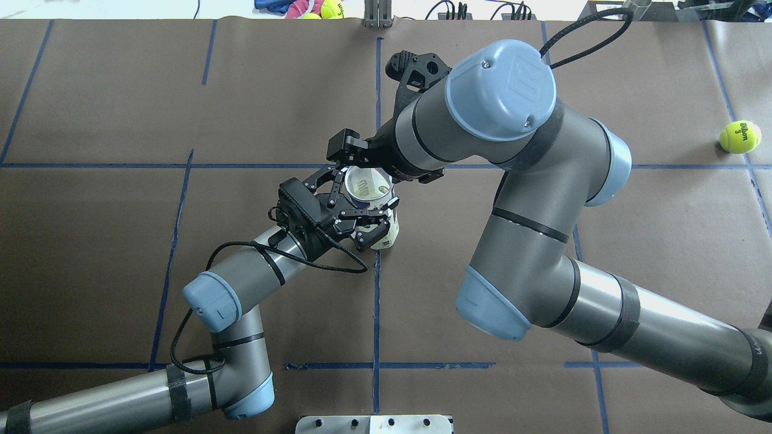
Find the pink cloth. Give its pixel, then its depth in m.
(297, 9), 1.163 m
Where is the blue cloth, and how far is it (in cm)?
(282, 6), 117.2 cm
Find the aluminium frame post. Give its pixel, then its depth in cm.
(377, 13), 99.2 cm
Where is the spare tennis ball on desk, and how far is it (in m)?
(330, 9), 1.114 m
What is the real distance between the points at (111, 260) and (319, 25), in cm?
69.8
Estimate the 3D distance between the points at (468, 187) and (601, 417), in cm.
48.1
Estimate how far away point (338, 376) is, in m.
0.75
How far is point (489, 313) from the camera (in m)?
0.38
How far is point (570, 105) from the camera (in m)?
0.95
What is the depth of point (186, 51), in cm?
99.7
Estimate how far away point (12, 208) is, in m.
0.85
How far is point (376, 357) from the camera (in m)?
0.76
